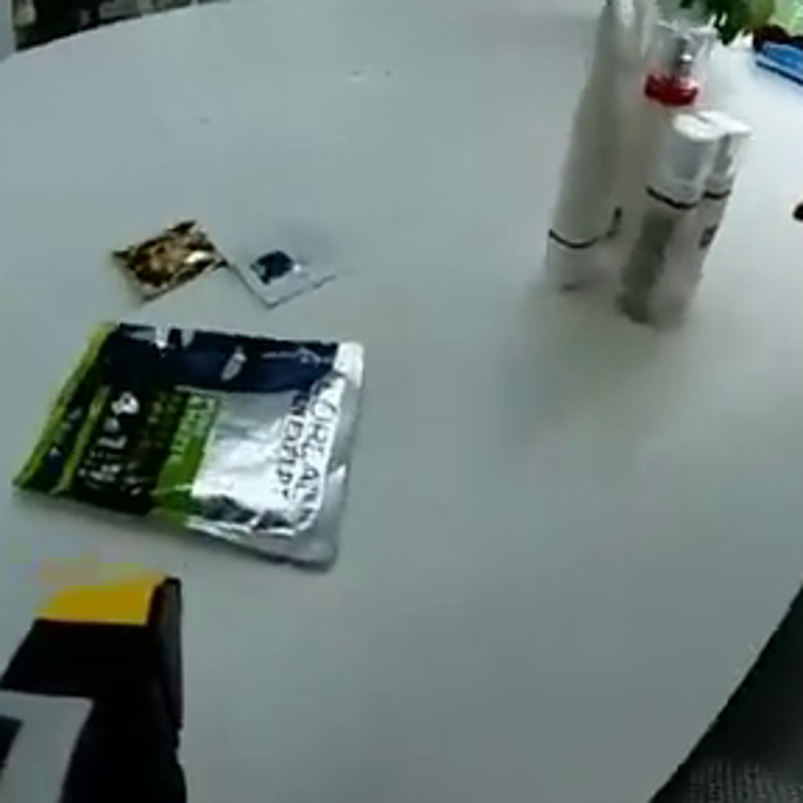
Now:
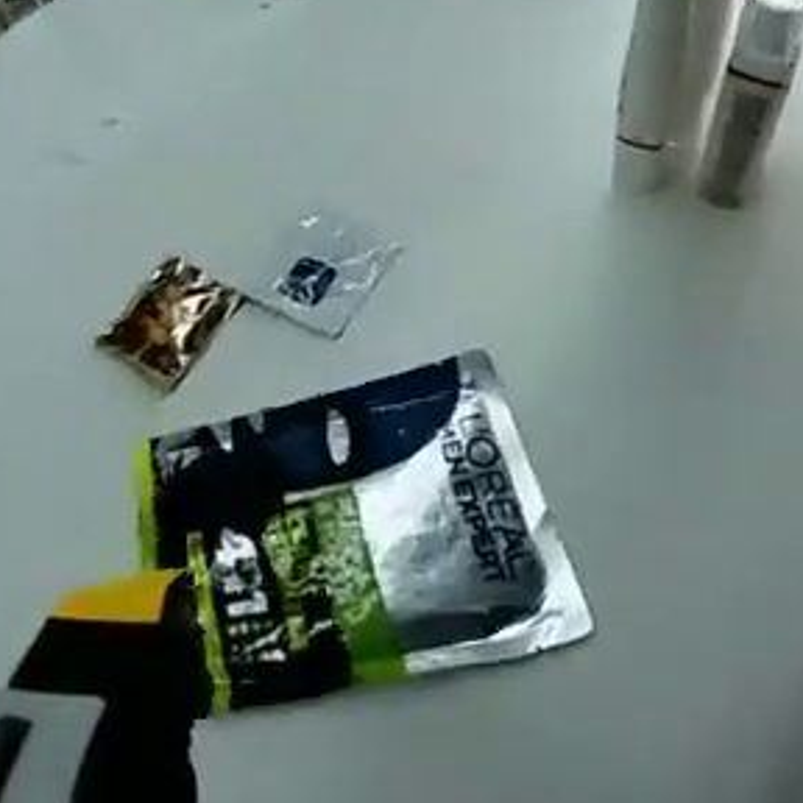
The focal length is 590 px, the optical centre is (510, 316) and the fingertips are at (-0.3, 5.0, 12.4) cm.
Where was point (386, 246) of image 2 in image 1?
[342, 264]
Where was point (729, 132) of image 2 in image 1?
[640, 246]
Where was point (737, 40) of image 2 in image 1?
[659, 164]
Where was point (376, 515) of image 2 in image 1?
[226, 419]
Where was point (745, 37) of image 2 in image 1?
[665, 162]
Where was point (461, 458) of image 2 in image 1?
[305, 408]
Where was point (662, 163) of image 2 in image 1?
[588, 266]
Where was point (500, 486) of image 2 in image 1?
[321, 437]
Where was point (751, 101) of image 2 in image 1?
[660, 220]
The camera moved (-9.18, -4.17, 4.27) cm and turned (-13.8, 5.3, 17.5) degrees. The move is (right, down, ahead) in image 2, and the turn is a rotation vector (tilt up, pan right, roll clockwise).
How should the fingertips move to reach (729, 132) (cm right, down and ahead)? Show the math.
Match in image 1: (640, 246)
Lens distortion: too large to triangulate
Depth ≈ 26.9 cm
Right of the camera ≈ 10.9 cm
Down from the camera ≈ -9.2 cm
From the fingertips = (right, down, depth) - fingertips = (10.9, -9.2, 26.9) - (-0.3, 5.0, 12.4) = (11.2, -14.2, 14.5) cm
Would closing now pinch that exact spot? no
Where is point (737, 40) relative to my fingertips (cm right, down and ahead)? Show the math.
Match in image 1: (659, 164)
Lens distortion: too large to triangulate
Depth ≈ 23.6 cm
Right of the camera ≈ 10.5 cm
Down from the camera ≈ -12.7 cm
From the fingertips = (right, down, depth) - fingertips = (10.5, -12.7, 23.6) - (-0.3, 5.0, 12.4) = (10.8, -17.7, 11.2) cm
Would closing now pinch that exact spot? no
